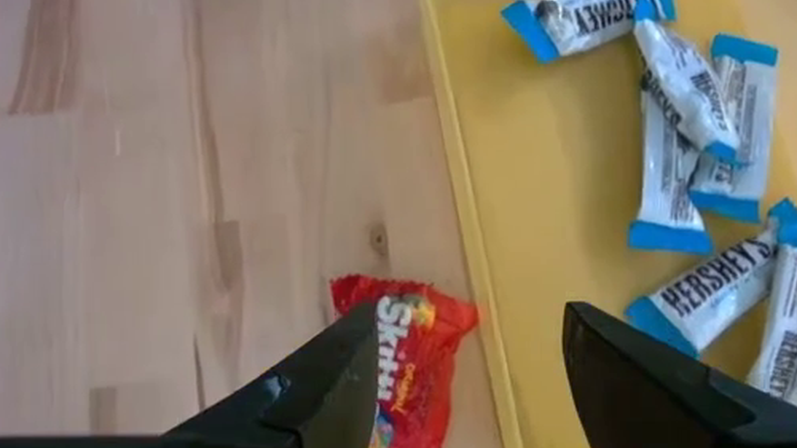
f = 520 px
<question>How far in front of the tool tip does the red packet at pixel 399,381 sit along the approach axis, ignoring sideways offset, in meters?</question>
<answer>0.077</answer>
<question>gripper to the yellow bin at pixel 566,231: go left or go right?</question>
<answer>right</answer>
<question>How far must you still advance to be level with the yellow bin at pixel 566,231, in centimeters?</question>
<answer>12.9</answer>
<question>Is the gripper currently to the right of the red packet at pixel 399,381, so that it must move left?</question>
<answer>Yep.</answer>
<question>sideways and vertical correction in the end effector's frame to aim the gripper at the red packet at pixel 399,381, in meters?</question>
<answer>left 0.025, down 0.068</answer>
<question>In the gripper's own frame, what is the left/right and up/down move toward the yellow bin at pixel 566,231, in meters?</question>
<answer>right 0.049, down 0.024</answer>
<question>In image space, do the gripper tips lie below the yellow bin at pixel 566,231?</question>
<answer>Yep.</answer>
